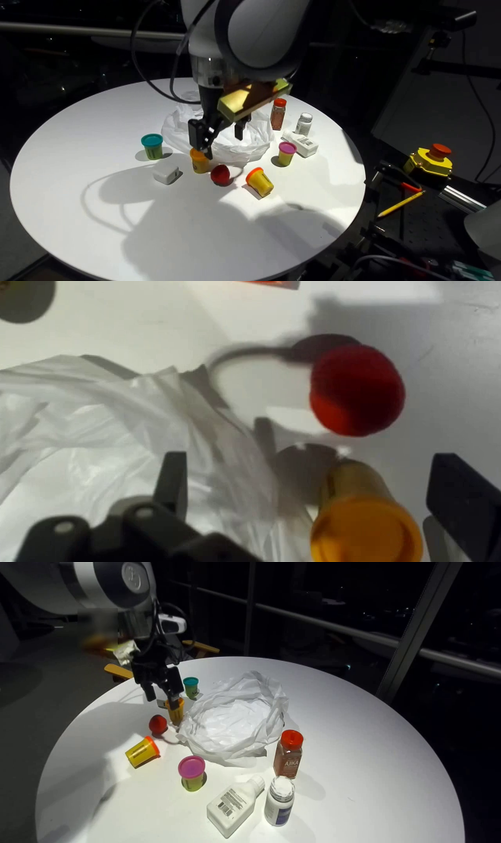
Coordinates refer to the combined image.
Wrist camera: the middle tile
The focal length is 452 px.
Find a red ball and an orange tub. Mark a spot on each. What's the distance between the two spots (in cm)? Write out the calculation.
Red ball: pixel (356, 389), depth ≈ 20.0 cm
Orange tub: pixel (365, 534), depth ≈ 19.2 cm
Difference across the image ≈ 6.2 cm
Depth difference = 20.0 - 19.2 = 0.8 cm
Distance = √(difference across the image² + depth difference²) = √(6.2² + 0.8²) = 6.3 cm
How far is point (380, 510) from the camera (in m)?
0.189
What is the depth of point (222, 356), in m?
0.247
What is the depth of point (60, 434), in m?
0.250
